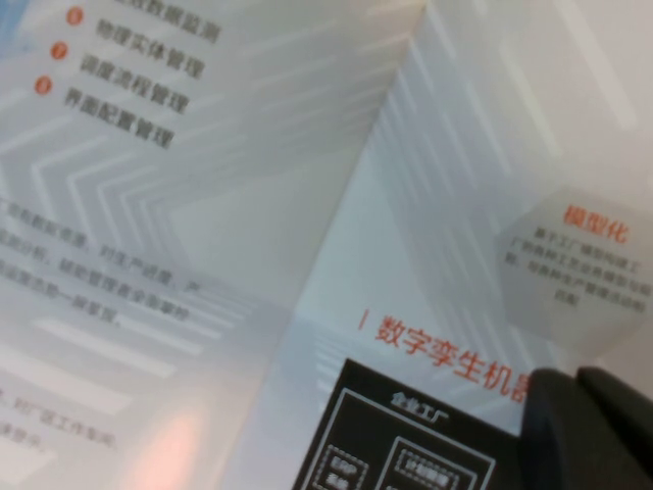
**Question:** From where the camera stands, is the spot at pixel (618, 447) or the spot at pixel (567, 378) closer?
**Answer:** The spot at pixel (618, 447) is in front.

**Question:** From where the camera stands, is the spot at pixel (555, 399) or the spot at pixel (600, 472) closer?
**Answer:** The spot at pixel (600, 472) is in front.

